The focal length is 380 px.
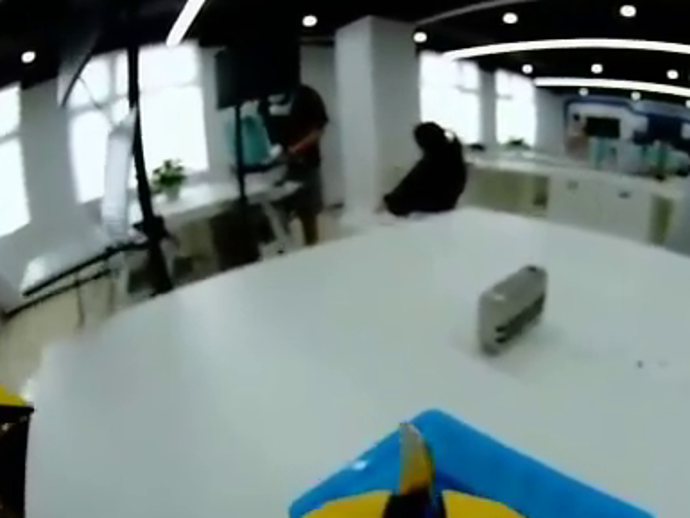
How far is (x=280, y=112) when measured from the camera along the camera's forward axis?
2335 mm

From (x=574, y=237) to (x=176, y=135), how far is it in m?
4.160

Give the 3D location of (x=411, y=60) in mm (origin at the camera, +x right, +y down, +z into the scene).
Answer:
(655, -2299, 3890)

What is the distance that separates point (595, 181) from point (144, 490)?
263.1 centimetres

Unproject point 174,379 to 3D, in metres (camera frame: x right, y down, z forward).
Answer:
(-0.204, 0.131, 0.398)

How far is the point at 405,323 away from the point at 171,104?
427.7 centimetres

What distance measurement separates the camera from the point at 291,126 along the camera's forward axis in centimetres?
238.3

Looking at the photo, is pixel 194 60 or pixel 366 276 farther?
pixel 194 60

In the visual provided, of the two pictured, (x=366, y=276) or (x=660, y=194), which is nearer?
(x=366, y=276)

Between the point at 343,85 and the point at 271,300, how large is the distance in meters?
4.026

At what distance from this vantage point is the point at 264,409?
0.336 metres

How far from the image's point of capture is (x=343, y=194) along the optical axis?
14.993 feet

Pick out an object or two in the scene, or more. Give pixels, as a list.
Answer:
- tweezers [409, 461]

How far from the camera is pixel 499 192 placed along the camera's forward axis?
3.263 metres

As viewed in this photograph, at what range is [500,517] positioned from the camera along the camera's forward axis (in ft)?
0.243

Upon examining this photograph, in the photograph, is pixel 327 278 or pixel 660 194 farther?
pixel 660 194

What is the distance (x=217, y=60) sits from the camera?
5.620 feet

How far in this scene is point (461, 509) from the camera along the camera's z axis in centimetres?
8.1
